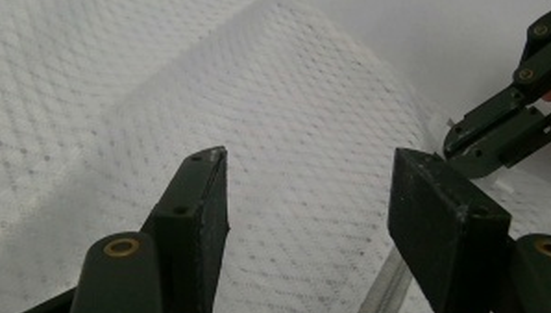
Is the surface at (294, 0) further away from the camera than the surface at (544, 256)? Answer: Yes
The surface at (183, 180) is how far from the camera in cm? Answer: 9.0
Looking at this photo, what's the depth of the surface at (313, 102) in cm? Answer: 19.9
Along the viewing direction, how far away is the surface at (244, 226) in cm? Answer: 15.7
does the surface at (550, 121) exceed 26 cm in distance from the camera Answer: No
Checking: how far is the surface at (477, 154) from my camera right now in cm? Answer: 17.7
